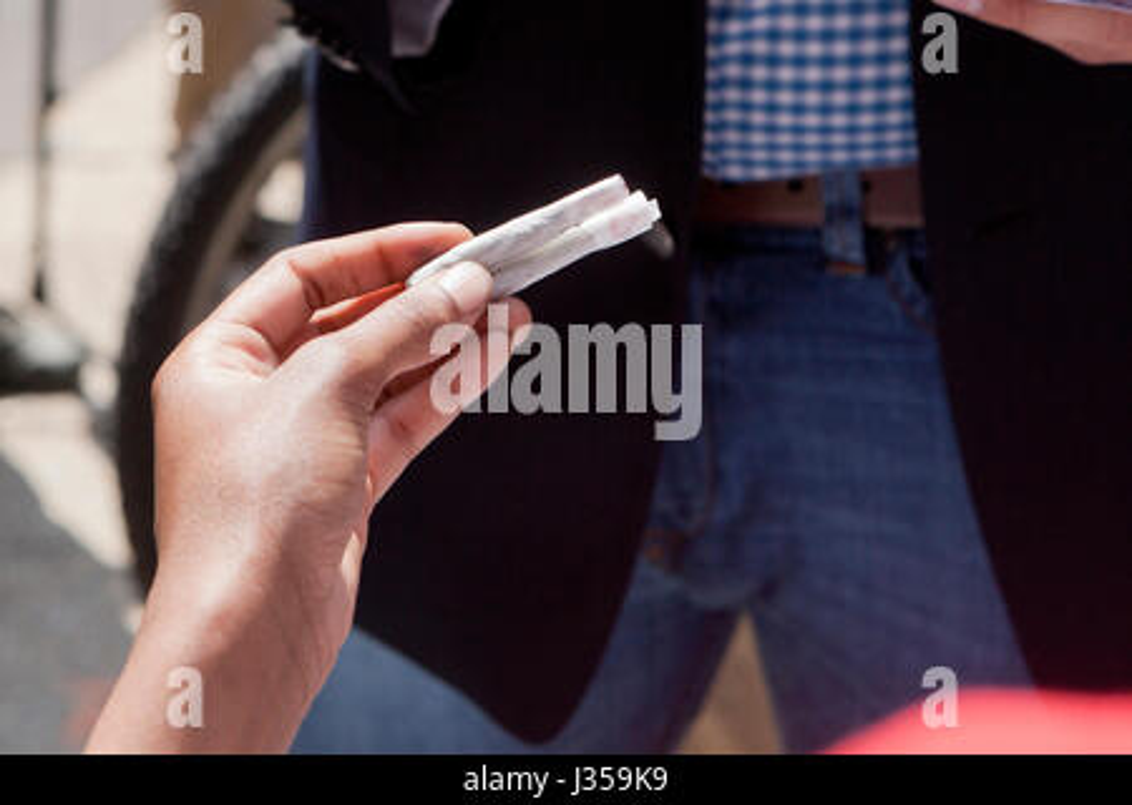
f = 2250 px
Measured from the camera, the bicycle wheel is 194 centimetres away.
